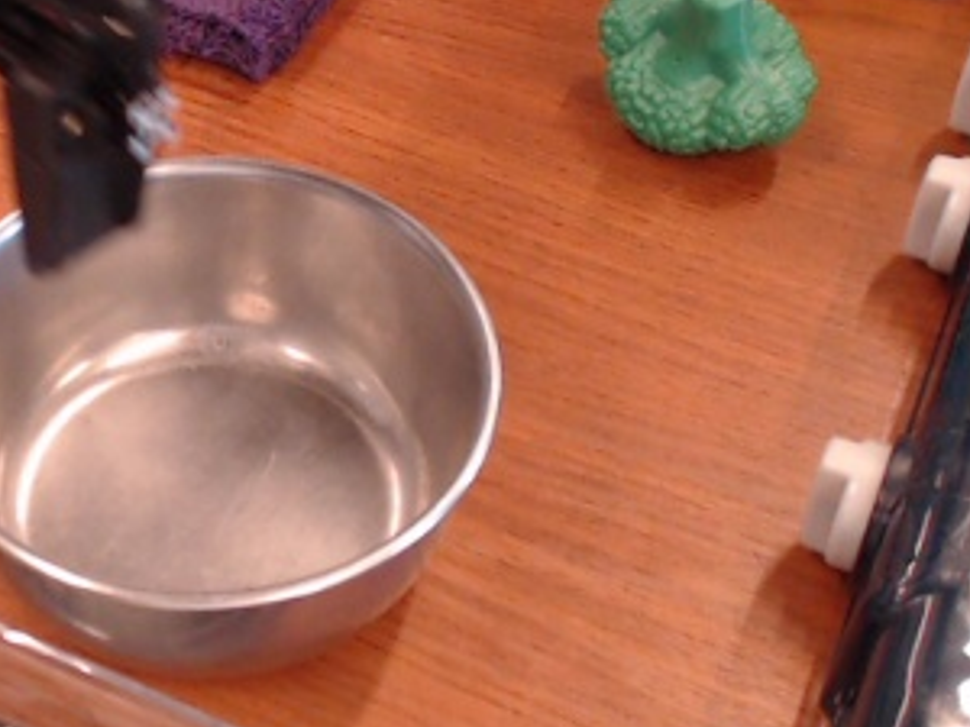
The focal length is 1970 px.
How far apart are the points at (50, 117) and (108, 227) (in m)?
0.043
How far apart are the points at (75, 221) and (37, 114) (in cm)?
3.5
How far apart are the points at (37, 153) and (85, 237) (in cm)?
3.1
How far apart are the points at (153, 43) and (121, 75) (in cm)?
1.4
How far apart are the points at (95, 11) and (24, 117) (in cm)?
2.8
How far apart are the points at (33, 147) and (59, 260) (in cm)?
2.8
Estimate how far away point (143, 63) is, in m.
0.340
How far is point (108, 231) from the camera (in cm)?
38.1
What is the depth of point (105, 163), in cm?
37.1
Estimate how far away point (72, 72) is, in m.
0.340
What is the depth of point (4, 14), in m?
0.361
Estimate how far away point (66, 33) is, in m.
0.342
